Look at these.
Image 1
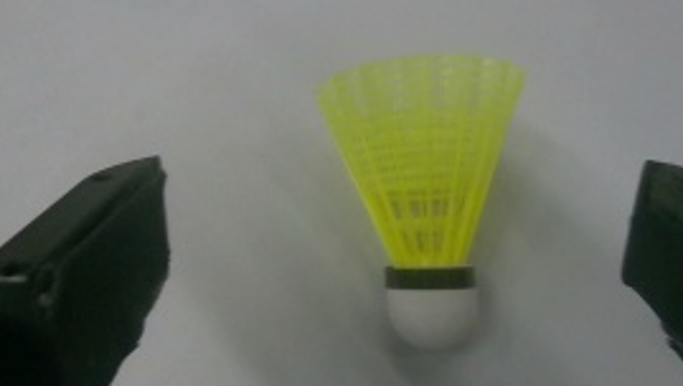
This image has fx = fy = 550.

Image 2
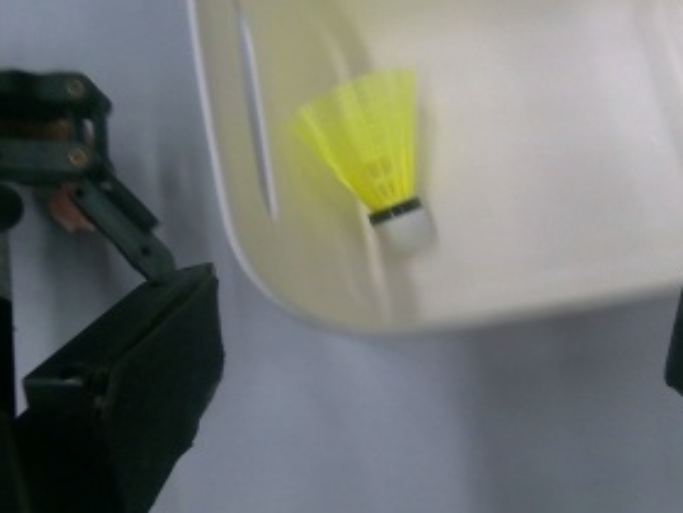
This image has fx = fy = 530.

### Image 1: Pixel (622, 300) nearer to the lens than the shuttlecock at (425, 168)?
no

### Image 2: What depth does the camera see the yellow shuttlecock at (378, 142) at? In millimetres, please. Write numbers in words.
two hundred fifty-four millimetres

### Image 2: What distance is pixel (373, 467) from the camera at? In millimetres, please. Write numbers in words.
two hundred fifty-seven millimetres

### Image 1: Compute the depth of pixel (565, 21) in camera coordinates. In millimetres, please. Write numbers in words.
two hundred twenty-six millimetres

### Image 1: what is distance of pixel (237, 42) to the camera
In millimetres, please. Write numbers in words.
two hundred twenty-two millimetres

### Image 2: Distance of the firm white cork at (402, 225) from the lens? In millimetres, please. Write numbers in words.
two hundred fifty-one millimetres

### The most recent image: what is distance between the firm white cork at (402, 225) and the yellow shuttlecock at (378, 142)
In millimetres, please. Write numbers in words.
forty-two millimetres

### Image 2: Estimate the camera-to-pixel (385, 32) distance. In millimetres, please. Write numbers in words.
two hundred ninety-nine millimetres

